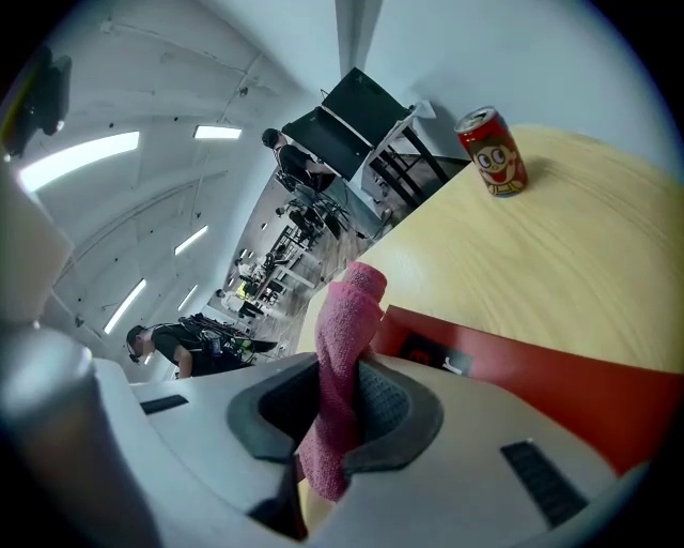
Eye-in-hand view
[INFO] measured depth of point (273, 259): 250 cm
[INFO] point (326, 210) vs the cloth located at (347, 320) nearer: the cloth located at (347, 320)
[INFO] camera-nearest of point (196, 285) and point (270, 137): point (270, 137)
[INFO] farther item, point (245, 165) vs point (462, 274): point (245, 165)
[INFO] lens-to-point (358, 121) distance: 87 cm
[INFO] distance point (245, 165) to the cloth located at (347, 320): 526 cm
